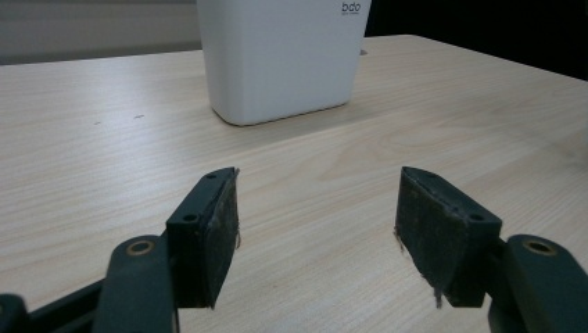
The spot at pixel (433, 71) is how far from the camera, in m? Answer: 0.449 m.
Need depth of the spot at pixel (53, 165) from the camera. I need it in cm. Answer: The spot at pixel (53, 165) sits about 20.1 cm away.
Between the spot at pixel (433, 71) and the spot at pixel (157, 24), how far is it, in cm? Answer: ~134.7 cm
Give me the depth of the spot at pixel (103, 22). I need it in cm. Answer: The depth is 126.9 cm.
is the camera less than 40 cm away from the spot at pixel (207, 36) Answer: yes
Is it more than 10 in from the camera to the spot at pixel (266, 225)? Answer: no
